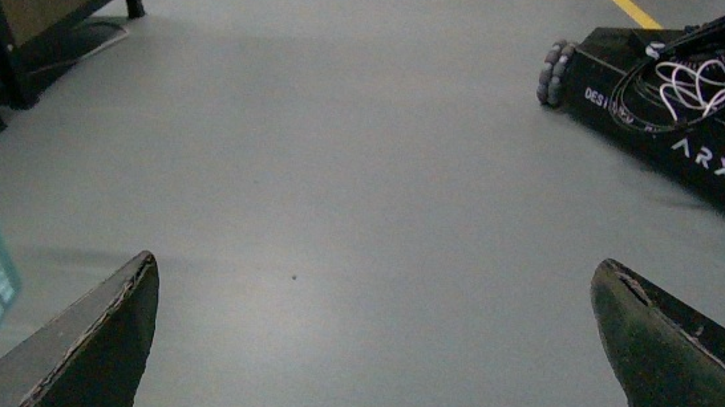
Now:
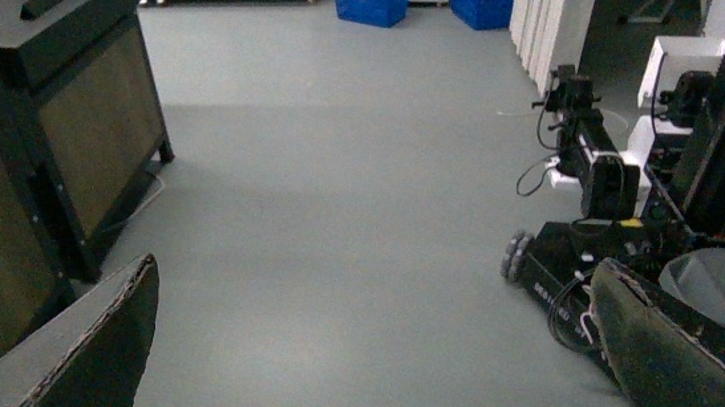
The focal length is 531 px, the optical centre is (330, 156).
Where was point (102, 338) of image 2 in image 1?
on the gripper
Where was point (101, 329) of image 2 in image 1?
on the gripper
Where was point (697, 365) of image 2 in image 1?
on the gripper
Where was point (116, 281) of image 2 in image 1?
on the gripper
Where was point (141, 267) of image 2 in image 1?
on the gripper
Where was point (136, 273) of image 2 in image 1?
on the gripper
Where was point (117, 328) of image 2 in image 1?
on the gripper
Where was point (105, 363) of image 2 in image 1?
on the gripper
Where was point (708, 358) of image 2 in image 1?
on the gripper
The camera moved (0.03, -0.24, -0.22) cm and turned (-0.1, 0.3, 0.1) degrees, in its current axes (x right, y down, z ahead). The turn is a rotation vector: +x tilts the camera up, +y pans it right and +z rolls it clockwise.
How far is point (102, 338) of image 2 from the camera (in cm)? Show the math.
In image 1: it moves with the camera, so can't triangulate
Depth ≈ 7.9 cm
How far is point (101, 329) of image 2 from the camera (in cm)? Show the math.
In image 1: it moves with the camera, so can't triangulate
Depth ≈ 7.8 cm
